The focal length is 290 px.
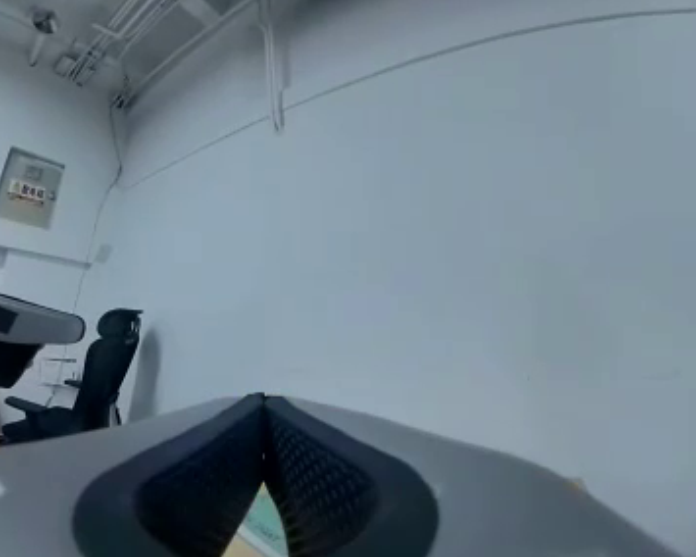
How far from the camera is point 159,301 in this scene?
1378 mm

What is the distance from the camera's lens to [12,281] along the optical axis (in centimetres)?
119.2

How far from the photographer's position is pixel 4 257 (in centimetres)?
115.0

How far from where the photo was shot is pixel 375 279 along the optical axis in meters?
0.950

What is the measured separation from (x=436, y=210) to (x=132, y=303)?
1723mm

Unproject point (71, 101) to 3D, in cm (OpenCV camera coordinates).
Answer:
(-213.3, -145.2, 144.7)

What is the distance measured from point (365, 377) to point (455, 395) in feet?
0.867

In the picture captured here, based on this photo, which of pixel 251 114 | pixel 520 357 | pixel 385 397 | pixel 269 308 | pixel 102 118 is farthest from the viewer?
pixel 102 118

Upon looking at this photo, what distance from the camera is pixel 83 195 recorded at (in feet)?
5.368

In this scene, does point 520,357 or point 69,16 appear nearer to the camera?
point 520,357

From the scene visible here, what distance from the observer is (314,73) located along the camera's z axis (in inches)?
46.17

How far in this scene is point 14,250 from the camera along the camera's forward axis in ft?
3.919

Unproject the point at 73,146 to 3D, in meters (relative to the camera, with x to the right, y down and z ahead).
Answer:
(-2.086, -1.047, 1.524)

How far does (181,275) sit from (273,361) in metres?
0.708

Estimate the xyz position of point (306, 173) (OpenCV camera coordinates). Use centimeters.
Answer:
(-15.0, -41.2, 111.4)

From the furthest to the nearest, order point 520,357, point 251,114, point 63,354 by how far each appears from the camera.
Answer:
point 63,354, point 251,114, point 520,357

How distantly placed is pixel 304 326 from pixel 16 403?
4.583ft

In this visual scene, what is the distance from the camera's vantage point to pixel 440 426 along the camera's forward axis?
80.7 centimetres

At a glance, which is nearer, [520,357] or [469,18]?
[520,357]

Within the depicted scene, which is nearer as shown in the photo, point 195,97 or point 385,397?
point 385,397

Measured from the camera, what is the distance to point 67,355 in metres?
1.540

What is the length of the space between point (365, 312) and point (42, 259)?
7.370ft

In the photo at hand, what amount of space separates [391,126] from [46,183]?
236.0 centimetres
